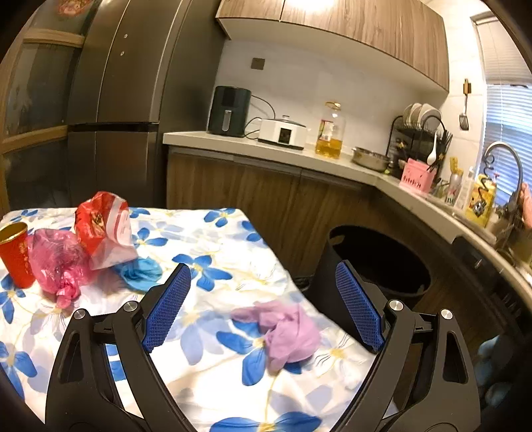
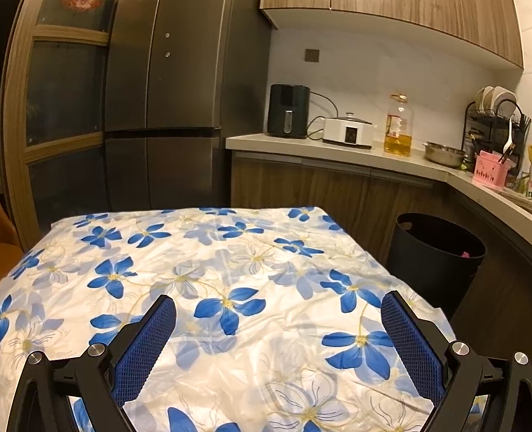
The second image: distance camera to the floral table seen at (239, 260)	43.3 cm
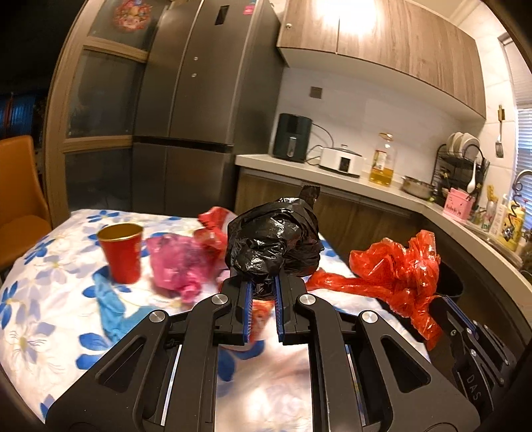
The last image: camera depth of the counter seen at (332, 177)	86.6 cm
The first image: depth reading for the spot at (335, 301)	27.5 cm
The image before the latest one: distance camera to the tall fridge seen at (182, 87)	91.8 cm
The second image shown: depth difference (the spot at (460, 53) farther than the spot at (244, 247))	44.9 cm
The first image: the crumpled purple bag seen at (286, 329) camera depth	21.2 cm
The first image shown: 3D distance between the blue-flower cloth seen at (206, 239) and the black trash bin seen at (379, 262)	39.0 cm
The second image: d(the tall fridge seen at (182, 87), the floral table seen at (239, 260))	83.9 cm
